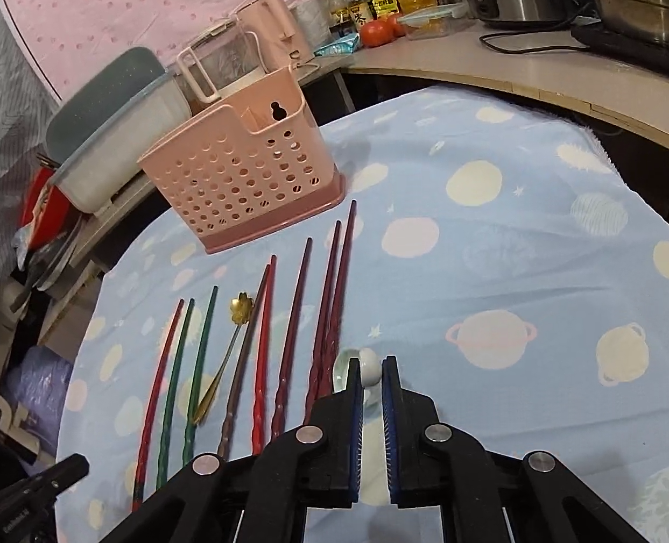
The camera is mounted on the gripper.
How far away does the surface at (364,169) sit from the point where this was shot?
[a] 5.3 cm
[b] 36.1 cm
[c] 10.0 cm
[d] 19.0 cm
b
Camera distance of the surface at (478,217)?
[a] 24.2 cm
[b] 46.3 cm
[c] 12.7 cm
a
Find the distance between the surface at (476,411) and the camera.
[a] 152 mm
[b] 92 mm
a
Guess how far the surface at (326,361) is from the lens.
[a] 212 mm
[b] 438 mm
a
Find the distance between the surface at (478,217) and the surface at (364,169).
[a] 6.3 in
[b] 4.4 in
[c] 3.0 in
a
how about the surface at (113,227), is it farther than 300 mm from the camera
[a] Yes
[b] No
a
